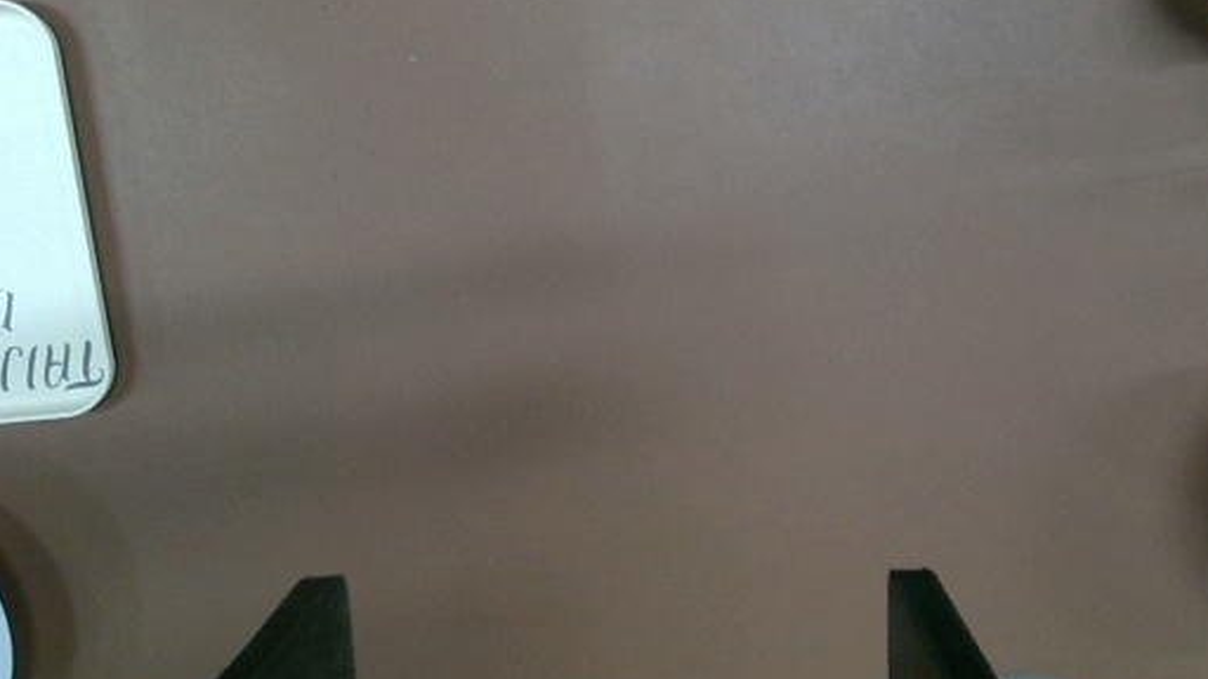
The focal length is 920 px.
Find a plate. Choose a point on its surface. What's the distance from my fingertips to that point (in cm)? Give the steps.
Where the fingertips would meet: pixel (622, 586), depth ≈ 16.4 cm
Plate: pixel (12, 310), depth ≈ 58.7 cm
Forward = object depth − fingertip depth = 58.7 − 16.4 = 42.3 cm
Right of the fingertips ≈ -42.4 cm
Down from the fingertips ≈ -2.3 cm
Distance = √(forward² + right² + down²) = √(42.3² + (-42.4)² + (-2.3)²) = 59.9 cm
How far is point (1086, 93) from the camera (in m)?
0.577
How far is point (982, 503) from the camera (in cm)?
61.1
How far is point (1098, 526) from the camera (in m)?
0.614
